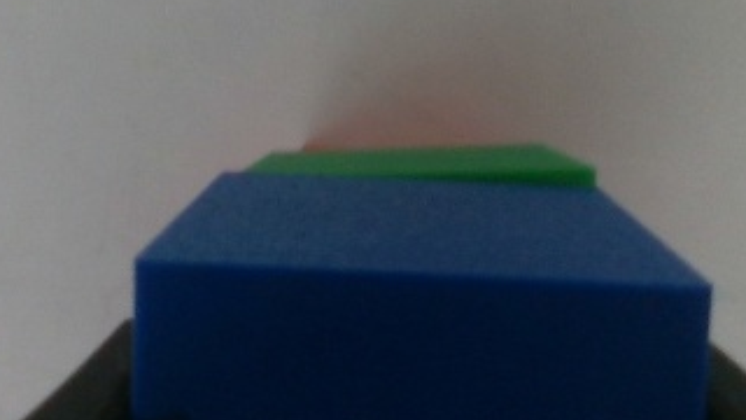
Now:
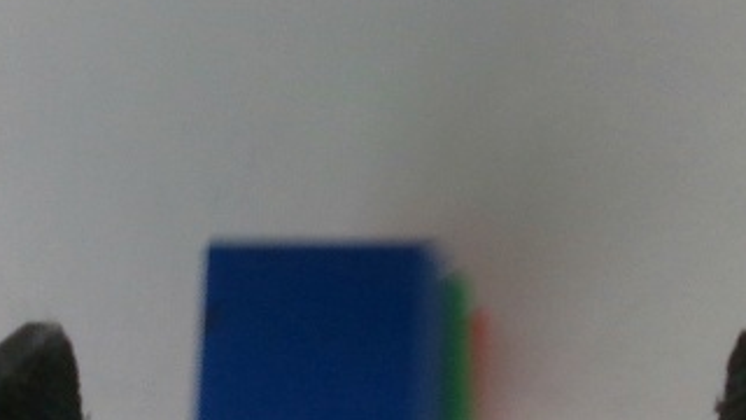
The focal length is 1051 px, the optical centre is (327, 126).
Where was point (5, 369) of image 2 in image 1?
on the gripper
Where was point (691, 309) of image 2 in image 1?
out of view
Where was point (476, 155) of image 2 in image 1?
out of view
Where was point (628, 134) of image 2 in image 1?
out of view
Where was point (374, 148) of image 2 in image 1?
out of view
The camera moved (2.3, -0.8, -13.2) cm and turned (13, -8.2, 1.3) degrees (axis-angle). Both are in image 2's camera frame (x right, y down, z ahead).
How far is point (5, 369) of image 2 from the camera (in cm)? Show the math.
Same point in image 1: it moves with the camera, so can't triangulate
Estimated depth ≈ 10.2 cm
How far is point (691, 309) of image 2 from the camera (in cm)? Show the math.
Same point in image 1: out of view, so can't triangulate
Estimated depth ≈ 34.6 cm
